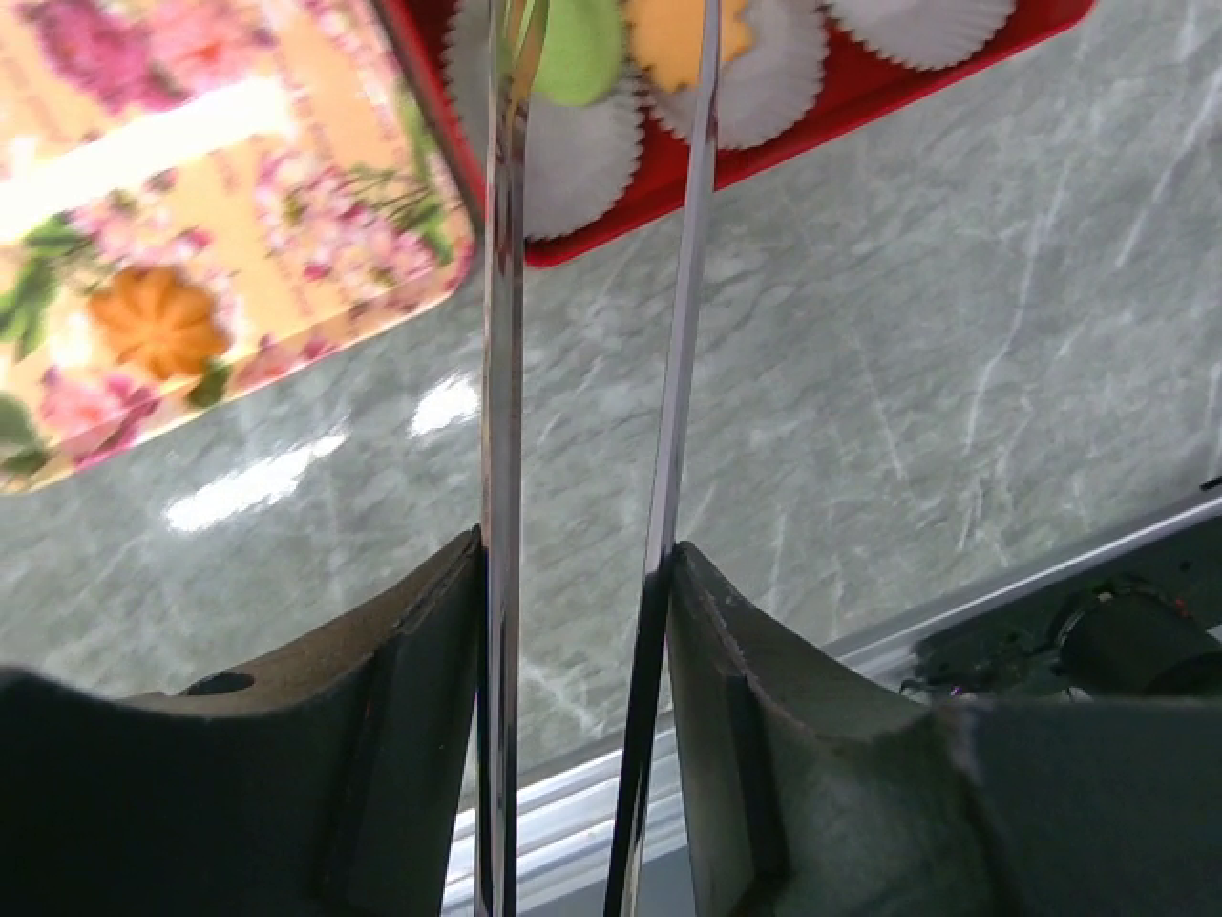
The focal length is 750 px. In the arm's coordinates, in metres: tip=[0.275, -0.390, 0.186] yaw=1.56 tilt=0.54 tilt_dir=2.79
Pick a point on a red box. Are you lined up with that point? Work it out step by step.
Red box: at (867, 86)
Where the gripper would land: (515, 354)
Gap right in the image ≈ 0.129 m
Gap up in the image ≈ 0.100 m
Image right, in the arm's axes = (cos(yaw), sin(yaw)) = (cos(1.56), sin(1.56)) = (0.011, 1.000)
Image up, in the arm's axes = (-sin(yaw), cos(yaw)) = (-1.000, 0.011)
Move = gap right · image right + gap up · image up = 0.129 · (0.011, 1.000) + 0.100 · (-1.000, 0.011) = (-0.099, 0.130) m
Target = tip + move = (0.275, -0.390) + (-0.099, 0.130) = (0.176, -0.260) m
Distance to move = √((-0.099)² + 0.130²) = 0.163 m
Lined up (within 0.02 m)? 0.163 ≥ 0.02, so no
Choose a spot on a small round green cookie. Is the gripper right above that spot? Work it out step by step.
Small round green cookie: at (583, 46)
Where the gripper would land: (515, 354)
Gap right in the image ≈ 0.023 m
Gap up in the image ≈ 0.108 m
Image right, in the arm's axes = (cos(yaw), sin(yaw)) = (cos(1.56), sin(1.56)) = (0.011, 1.000)
Image up, in the arm's axes = (-sin(yaw), cos(yaw)) = (-1.000, 0.011)
Move = gap right · image right + gap up · image up = 0.023 · (0.011, 1.000) + 0.108 · (-1.000, 0.011) = (-0.108, 0.024) m
Target = tip + move = (0.275, -0.390) + (-0.108, 0.024) = (0.167, -0.366) m
Distance to move = √((-0.108)² + 0.024²) = 0.111 m
Lined up (within 0.02 m)? 0.111 ≥ 0.02, so no
